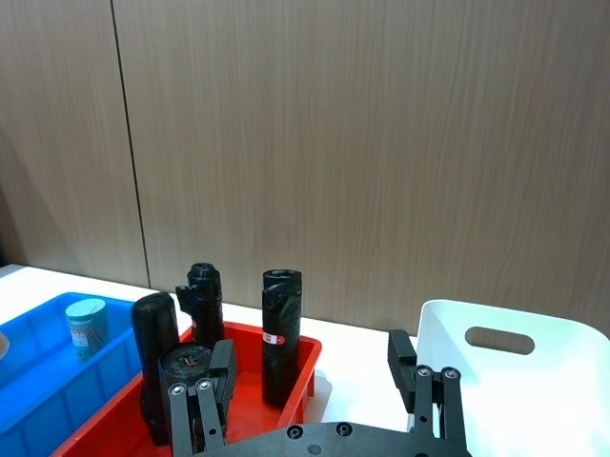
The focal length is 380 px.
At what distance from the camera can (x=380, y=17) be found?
19.17 inches

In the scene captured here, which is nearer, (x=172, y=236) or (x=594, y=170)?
(x=594, y=170)

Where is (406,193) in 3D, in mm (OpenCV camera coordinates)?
(150, -51, 546)

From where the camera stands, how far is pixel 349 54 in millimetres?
513

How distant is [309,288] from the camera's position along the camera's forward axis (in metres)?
0.644

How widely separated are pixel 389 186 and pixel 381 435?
470 mm

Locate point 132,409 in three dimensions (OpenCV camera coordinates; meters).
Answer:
(-0.176, 0.188, 0.386)

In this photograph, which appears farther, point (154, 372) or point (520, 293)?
point (520, 293)

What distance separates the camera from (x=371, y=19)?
0.491m

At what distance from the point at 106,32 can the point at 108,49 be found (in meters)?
0.024

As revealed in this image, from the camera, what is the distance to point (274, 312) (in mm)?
424

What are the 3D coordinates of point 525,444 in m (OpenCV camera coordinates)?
(0.247, 0.239, 0.412)

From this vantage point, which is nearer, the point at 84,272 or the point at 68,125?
the point at 68,125

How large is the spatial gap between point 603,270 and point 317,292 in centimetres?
40.7

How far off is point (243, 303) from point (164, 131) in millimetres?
333

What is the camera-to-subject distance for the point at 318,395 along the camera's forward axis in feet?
1.580

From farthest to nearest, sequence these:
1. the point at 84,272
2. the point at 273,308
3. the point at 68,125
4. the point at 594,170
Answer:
the point at 84,272, the point at 68,125, the point at 594,170, the point at 273,308

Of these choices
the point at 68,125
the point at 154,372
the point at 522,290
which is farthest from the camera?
the point at 68,125

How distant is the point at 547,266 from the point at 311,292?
0.355 metres

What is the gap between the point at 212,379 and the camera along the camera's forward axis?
142mm

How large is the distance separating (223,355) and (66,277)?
80.6cm

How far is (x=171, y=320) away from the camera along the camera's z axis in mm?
371

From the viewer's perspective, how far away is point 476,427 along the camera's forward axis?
43.3 centimetres
